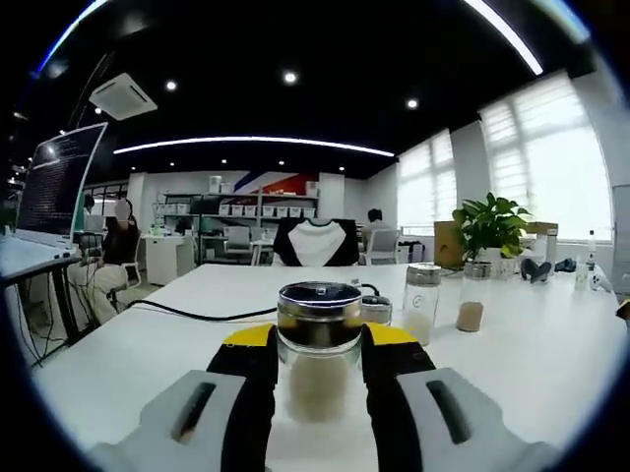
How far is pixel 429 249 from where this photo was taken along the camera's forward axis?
3147 millimetres

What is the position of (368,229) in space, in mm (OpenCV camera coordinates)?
(598, -62, 2599)

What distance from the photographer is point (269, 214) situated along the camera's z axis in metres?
4.770

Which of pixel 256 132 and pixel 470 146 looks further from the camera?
pixel 256 132

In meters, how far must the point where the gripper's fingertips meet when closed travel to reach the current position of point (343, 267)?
0.892

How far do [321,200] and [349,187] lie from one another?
2.973 feet

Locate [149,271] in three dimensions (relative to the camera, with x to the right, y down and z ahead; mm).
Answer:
(-2667, 579, 2330)

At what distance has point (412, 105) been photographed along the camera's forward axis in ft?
7.051

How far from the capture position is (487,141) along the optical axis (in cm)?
182.8

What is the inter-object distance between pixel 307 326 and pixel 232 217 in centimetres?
512.3

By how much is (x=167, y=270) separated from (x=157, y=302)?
303.3 centimetres

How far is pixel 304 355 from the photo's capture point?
88mm

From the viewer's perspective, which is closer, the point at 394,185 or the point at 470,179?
the point at 470,179

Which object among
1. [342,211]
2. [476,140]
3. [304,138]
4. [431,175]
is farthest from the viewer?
[342,211]

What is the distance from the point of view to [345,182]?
5380 millimetres

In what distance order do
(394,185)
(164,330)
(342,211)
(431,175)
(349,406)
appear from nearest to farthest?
1. (349,406)
2. (164,330)
3. (431,175)
4. (394,185)
5. (342,211)

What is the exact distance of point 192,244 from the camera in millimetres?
3472

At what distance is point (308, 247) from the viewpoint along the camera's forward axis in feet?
3.718

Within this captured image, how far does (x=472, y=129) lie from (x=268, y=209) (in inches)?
175.16

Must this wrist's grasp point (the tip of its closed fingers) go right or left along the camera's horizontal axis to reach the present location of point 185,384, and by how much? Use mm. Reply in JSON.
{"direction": "left", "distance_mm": 46}

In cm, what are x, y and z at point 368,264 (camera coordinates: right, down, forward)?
(58.1, 36.7, 250.8)

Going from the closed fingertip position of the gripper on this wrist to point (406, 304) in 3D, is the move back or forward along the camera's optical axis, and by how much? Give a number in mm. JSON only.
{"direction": "forward", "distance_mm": 148}

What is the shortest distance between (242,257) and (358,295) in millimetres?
4580

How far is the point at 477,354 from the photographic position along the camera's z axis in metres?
0.196

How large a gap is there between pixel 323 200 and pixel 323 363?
509.4cm

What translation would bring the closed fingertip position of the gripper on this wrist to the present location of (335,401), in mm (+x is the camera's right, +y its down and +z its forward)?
(10, 42, -38)

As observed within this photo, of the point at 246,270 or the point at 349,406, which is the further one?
the point at 246,270
